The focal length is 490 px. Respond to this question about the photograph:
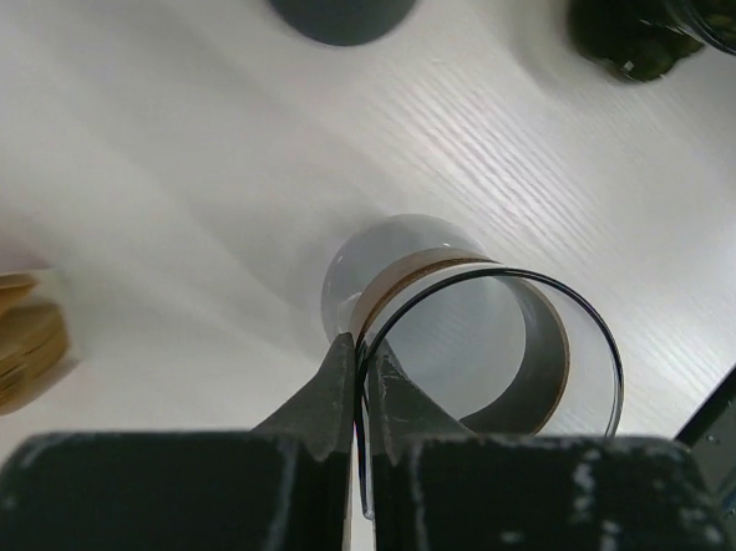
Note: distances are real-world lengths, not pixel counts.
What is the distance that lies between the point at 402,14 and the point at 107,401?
264mm

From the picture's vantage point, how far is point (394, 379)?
105mm

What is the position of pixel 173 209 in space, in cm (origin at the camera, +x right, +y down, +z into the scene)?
(-10.3, -3.5, 25.8)

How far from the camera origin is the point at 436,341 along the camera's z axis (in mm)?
247

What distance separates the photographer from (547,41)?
0.274 m

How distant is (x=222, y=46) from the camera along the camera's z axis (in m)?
0.248

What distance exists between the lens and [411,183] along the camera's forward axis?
0.276 meters

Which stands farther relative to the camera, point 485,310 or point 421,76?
point 421,76

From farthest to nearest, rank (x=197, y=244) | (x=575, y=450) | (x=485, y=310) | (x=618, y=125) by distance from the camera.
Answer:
1. (x=618, y=125)
2. (x=197, y=244)
3. (x=485, y=310)
4. (x=575, y=450)

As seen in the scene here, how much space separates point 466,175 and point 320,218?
0.087 metres

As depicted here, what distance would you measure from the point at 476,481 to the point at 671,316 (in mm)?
352

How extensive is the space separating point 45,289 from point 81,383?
2.17 inches

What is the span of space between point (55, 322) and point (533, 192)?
0.891 feet

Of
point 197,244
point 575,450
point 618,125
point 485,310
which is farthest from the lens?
point 618,125

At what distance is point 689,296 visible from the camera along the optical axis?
0.322 m

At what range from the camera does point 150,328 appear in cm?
26.7

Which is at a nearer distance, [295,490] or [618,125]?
[295,490]

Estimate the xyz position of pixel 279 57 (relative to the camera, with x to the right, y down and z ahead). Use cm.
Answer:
(-4.6, -11.2, 25.3)

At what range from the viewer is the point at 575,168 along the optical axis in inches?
11.47

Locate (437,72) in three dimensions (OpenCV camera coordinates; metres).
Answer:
(0.038, -0.111, 0.268)

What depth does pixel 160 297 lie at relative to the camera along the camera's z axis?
0.869ft

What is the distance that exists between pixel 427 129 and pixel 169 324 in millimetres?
179

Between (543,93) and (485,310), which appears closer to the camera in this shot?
(485,310)
